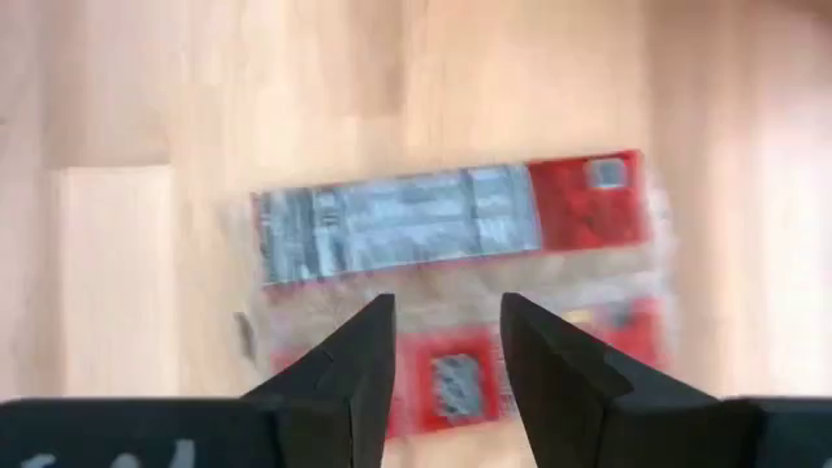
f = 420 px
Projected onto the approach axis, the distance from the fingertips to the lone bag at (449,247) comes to 77 mm.
